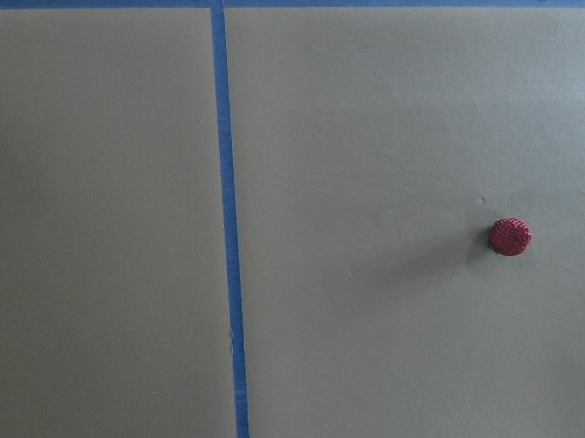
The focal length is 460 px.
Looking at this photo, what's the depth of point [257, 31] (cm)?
about 33.6 cm

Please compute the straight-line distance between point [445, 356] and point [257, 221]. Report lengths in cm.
about 19.1 cm

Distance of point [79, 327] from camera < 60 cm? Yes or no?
yes

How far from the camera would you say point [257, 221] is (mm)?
about 346 mm

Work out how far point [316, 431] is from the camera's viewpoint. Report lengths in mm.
about 365 mm

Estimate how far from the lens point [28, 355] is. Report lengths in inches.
about 12.9 in

